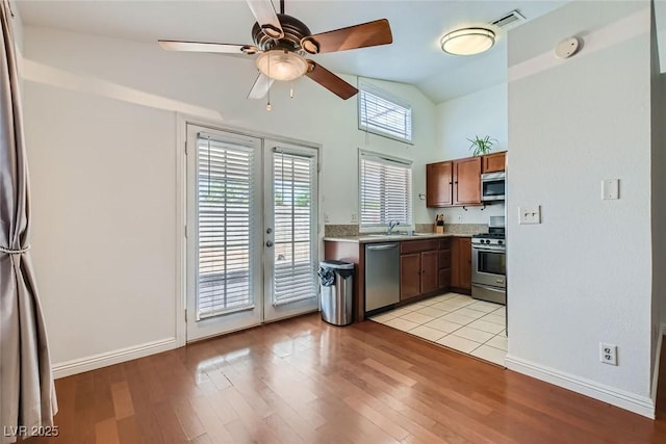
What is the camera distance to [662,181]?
8.05 feet

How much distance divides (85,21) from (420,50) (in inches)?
125

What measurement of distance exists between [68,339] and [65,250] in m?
0.68

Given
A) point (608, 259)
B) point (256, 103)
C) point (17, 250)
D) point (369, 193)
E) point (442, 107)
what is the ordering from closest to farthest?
point (17, 250)
point (608, 259)
point (256, 103)
point (369, 193)
point (442, 107)

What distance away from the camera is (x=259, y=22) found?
61.4 inches

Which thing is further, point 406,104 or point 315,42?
point 406,104

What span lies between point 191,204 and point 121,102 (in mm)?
990

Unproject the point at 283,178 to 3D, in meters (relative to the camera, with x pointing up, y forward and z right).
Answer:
(0.50, 3.46, -0.56)

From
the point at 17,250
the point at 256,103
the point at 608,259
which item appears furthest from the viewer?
the point at 256,103

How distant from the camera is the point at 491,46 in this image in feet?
10.9

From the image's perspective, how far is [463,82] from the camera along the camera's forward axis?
4.73 m

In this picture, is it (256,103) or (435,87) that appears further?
(435,87)

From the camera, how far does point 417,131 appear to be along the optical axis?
5.29 m

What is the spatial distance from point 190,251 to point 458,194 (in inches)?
159

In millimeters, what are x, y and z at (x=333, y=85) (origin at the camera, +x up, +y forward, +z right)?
(1034, 2299, 4)

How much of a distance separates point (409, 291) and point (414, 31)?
3030 millimetres

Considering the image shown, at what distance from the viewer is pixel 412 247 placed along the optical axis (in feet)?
13.5

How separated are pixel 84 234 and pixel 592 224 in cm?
368

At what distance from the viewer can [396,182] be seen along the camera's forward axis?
4984 millimetres

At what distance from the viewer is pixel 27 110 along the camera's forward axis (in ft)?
7.07

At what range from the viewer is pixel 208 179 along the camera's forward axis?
294 centimetres

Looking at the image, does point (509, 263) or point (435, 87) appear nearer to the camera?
point (509, 263)

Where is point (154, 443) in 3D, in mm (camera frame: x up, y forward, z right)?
(-1167, 1596, -939)
